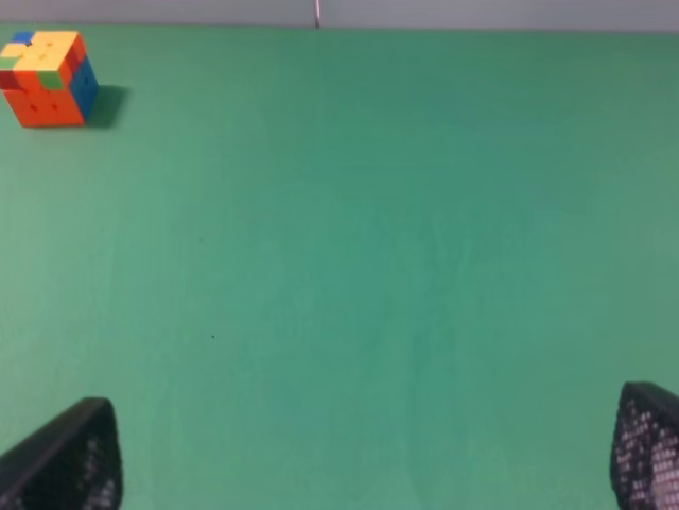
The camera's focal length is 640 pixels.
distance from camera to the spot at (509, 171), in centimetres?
50.8 cm
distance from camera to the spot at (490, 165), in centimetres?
51.3 cm
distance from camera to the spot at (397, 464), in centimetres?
35.2 cm
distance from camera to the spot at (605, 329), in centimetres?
40.6 cm
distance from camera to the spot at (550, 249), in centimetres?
45.3 cm
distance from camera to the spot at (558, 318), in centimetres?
41.3 cm
